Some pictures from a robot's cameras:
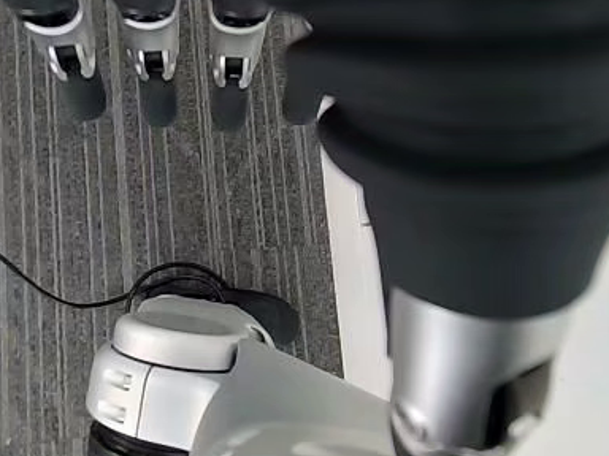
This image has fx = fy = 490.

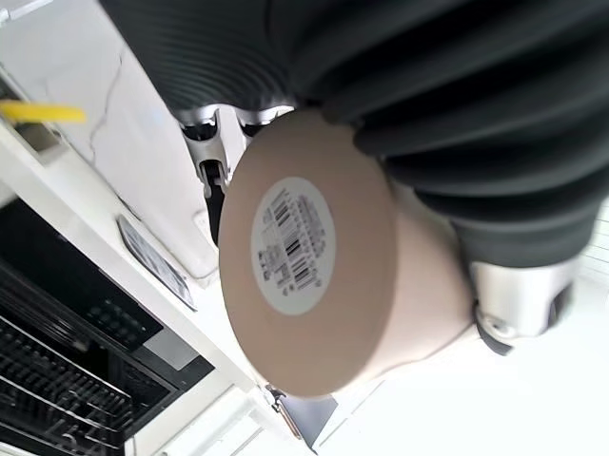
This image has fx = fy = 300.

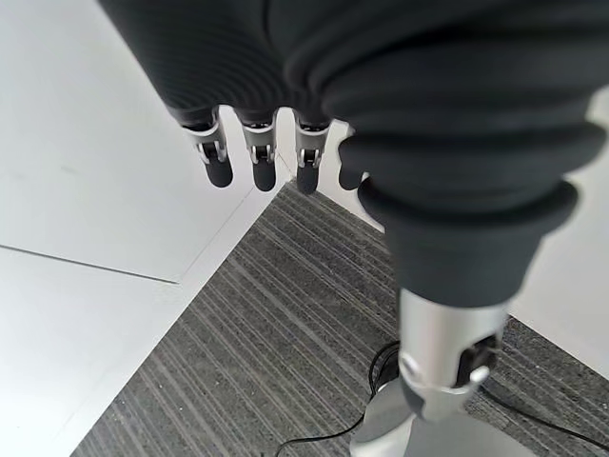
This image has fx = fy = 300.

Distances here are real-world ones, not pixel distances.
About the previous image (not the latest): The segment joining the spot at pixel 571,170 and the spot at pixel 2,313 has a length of 755 mm.
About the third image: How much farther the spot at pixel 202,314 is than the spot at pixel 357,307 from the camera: 131 mm.
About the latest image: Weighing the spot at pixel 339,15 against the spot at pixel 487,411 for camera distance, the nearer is the spot at pixel 339,15.
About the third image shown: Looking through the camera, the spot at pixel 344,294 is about 654 mm away.
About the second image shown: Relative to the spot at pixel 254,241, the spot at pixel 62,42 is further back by 698 mm.
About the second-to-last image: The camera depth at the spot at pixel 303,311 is 79 mm.
